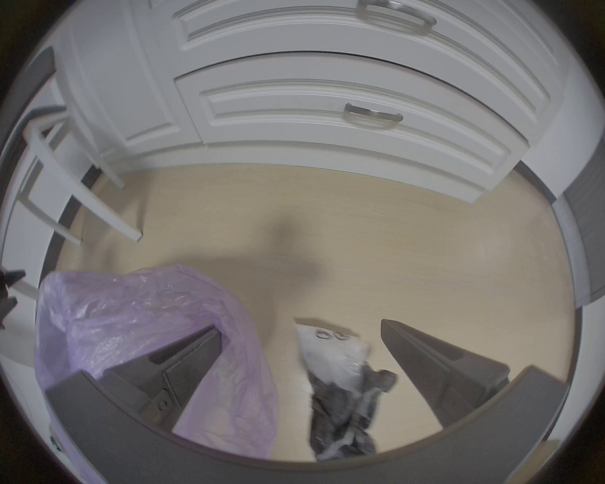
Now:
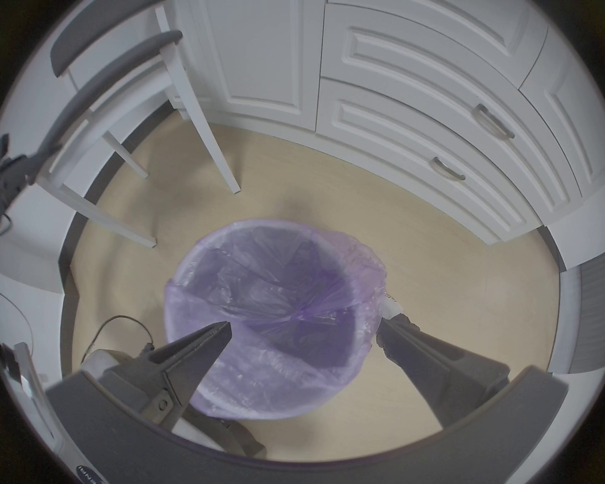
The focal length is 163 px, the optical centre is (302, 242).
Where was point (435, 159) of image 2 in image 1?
[347, 107]
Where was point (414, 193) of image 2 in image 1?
[347, 169]
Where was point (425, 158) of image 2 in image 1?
[334, 113]
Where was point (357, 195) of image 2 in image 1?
[267, 197]
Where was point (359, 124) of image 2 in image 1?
[236, 109]
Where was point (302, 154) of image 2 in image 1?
[202, 173]
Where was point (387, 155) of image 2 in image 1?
[286, 132]
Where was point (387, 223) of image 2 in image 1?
[315, 220]
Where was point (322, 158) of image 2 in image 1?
[224, 169]
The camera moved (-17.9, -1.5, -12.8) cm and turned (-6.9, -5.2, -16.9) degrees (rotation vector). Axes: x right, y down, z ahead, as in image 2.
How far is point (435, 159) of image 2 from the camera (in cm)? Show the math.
In image 1: (347, 107)
Lens distortion: too large to triangulate
Depth by eye ≈ 32.9 cm
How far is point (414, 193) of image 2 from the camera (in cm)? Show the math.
In image 1: (347, 169)
Lens distortion: too large to triangulate
Depth by eye ≈ 48.0 cm
